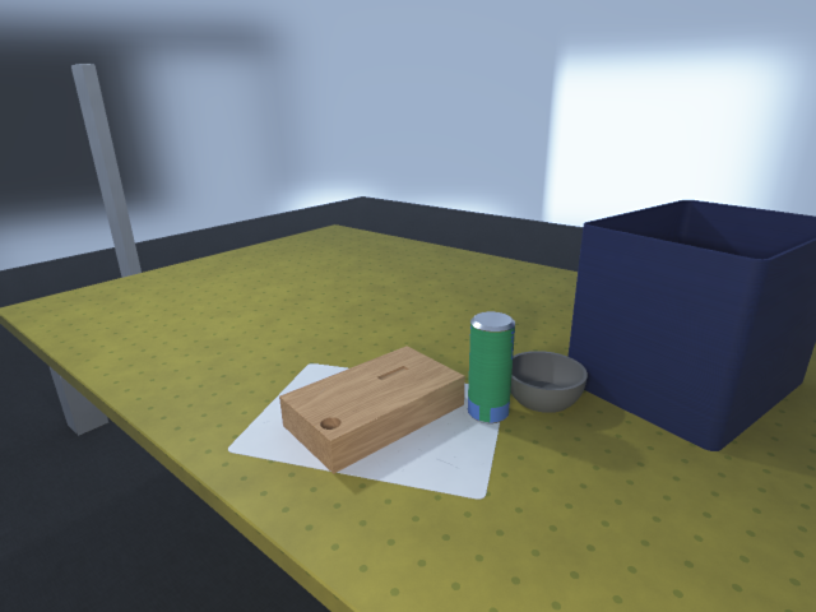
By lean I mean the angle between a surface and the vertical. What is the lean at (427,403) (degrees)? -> 0°
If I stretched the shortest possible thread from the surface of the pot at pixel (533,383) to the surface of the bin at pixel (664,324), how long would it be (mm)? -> 8 millimeters
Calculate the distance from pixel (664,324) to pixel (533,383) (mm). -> 198 millimeters
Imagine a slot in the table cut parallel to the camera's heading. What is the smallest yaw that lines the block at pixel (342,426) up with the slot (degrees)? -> 50°
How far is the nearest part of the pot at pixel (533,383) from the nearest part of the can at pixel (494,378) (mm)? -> 9 millimeters
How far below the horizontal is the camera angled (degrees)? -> 22°
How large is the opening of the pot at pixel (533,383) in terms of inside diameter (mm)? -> 97 millimeters
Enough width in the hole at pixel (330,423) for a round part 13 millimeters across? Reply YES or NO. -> YES
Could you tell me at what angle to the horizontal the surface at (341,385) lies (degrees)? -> 0°
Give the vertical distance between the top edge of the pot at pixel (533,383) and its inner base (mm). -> 40 millimeters
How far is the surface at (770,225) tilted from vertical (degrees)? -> 0°
